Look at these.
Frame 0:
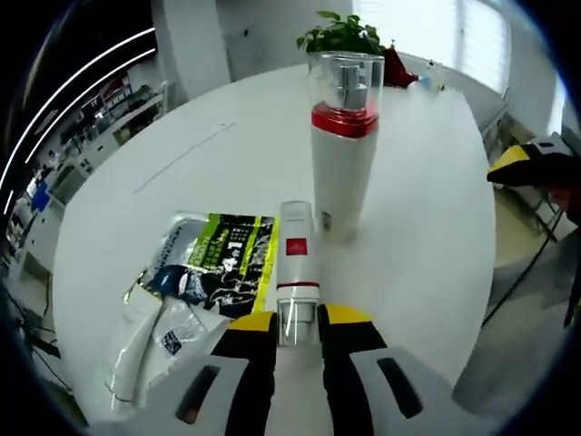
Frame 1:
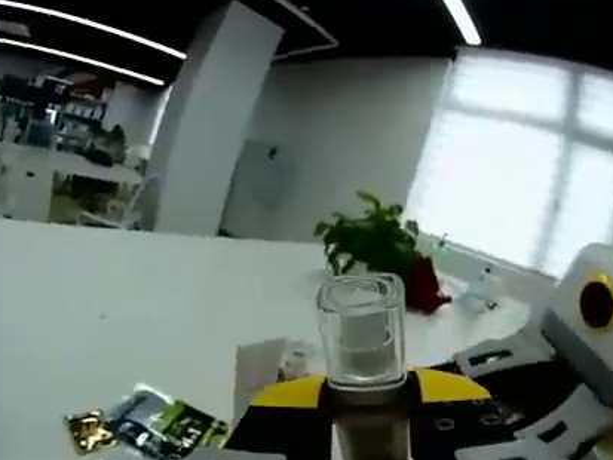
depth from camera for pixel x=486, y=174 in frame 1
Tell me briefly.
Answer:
Estimated at 220.4 cm.
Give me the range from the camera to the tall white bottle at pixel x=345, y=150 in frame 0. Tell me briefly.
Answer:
That's 10.9 cm.
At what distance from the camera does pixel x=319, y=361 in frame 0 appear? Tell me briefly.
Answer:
That's 12.8 cm.
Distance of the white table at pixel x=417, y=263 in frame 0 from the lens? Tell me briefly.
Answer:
That's 16.9 cm.
